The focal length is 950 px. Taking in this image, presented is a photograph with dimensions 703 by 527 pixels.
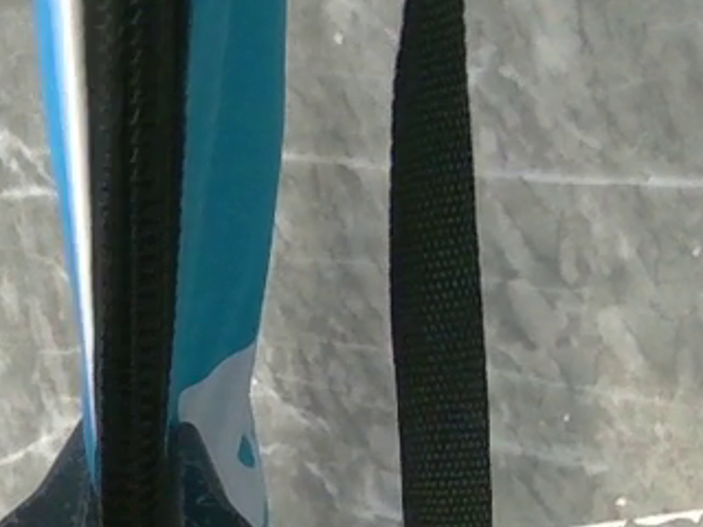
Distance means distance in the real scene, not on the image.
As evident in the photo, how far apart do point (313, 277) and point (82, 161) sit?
31.8 cm

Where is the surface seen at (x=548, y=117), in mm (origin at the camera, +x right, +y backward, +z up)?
(70, -371, 53)

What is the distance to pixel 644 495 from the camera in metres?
0.369

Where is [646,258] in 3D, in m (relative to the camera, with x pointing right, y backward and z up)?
(0.104, -0.364, 0.001)

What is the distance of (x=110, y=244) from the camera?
87 mm

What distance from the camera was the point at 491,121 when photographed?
0.378 metres

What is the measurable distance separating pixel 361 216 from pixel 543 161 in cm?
7.3

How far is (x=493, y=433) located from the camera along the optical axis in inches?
15.17

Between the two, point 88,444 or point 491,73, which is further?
point 491,73

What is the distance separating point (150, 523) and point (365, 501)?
1.045 ft

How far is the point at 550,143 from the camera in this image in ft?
1.218

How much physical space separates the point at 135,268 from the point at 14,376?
40.5cm

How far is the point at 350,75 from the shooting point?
393 mm

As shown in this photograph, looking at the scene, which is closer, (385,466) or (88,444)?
(88,444)

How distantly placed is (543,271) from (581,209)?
0.026m

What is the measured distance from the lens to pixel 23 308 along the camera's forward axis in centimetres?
45.5

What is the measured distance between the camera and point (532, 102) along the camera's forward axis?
14.66 inches

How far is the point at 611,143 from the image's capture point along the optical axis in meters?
0.365

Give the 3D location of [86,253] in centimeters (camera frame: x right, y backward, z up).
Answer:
(-2.5, -8.9, 0.1)
